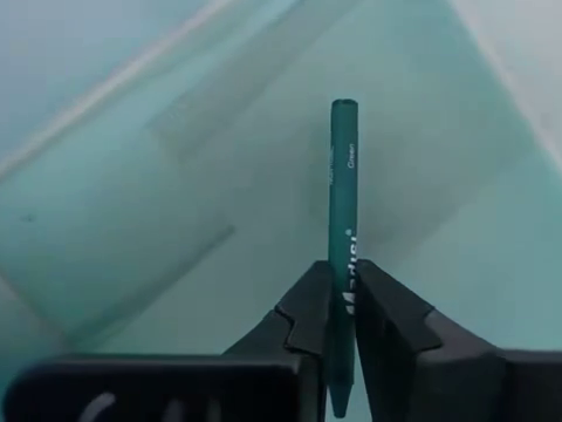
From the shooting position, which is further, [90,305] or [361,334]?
[90,305]

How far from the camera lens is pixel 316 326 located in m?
0.067

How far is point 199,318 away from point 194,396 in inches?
3.73

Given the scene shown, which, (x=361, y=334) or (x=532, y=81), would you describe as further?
(x=532, y=81)

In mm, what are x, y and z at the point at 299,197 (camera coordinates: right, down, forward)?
(6, -4, 127)

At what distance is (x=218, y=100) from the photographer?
0.403 ft

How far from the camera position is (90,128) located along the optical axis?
0.123 metres

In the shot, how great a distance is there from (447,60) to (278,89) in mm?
58

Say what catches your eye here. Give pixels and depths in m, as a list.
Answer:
- green crayon [343,211]: 0.100 m

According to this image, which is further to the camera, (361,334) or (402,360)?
(361,334)

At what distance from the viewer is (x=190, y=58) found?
12.2 cm

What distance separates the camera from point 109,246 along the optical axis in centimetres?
12.7

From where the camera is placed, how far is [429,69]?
124 millimetres

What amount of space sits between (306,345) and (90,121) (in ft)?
0.332

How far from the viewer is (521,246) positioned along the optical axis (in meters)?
0.132

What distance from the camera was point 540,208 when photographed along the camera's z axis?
0.131m

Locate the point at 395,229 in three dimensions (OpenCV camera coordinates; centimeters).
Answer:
(4.0, 0.6, 12.9)

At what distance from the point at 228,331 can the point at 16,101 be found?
3.81 inches
